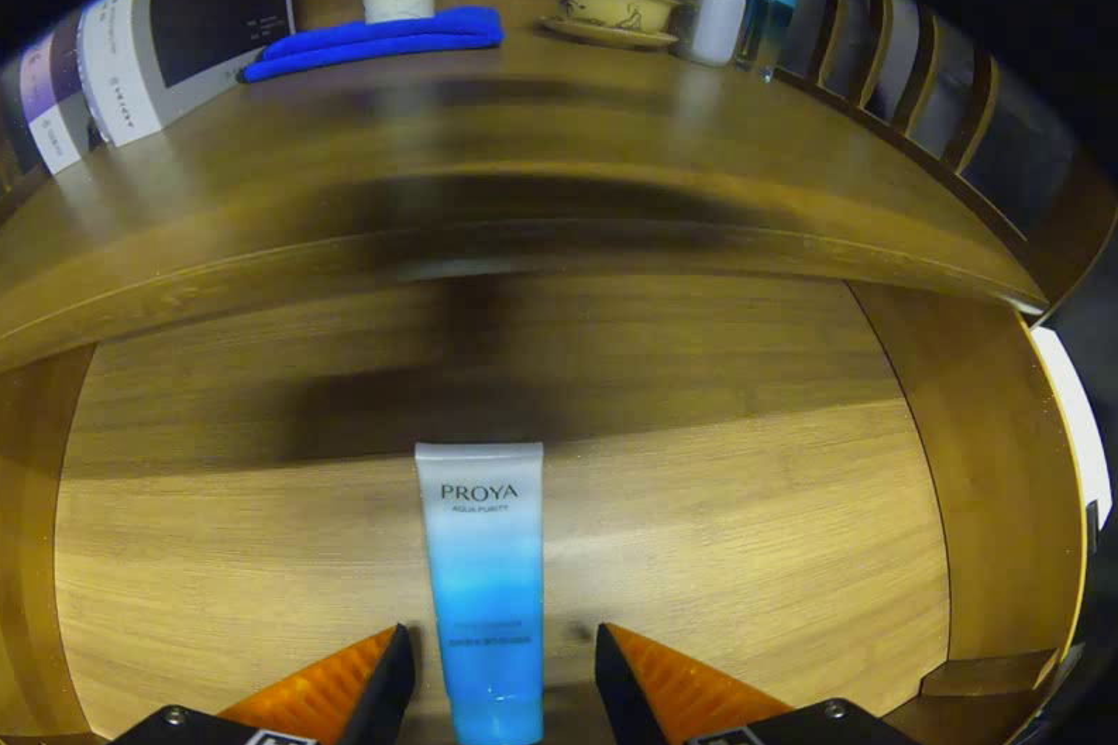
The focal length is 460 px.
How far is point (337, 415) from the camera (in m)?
0.179
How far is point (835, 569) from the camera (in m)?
0.163
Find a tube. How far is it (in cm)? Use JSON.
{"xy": [487, 591], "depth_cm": 12.9}
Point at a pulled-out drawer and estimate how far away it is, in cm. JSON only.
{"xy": [742, 535], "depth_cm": 16.8}
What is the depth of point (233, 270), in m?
0.080
